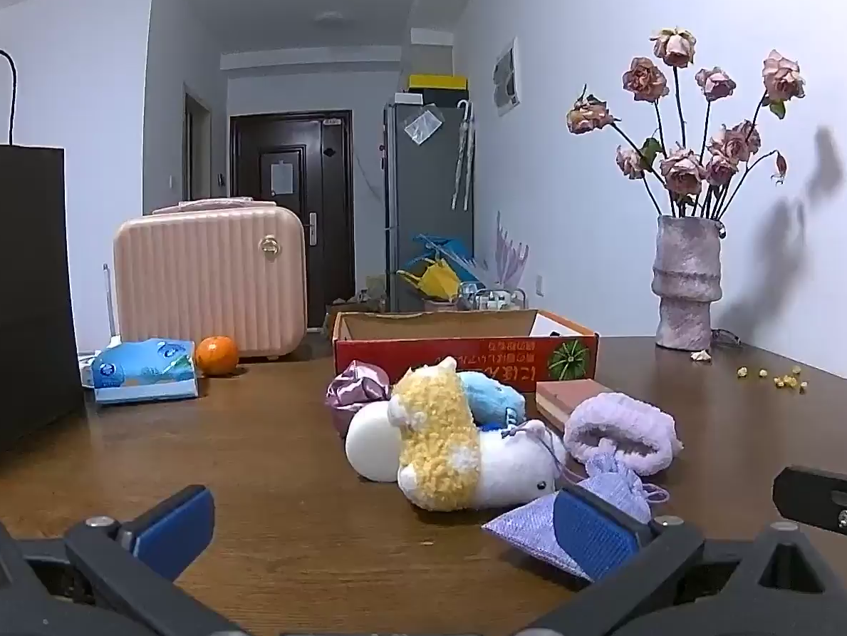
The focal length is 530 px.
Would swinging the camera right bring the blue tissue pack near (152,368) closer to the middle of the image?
no

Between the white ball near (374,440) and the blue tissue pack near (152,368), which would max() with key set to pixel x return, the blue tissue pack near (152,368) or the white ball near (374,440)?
the white ball

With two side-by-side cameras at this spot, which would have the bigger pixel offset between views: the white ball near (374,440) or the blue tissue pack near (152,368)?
the white ball

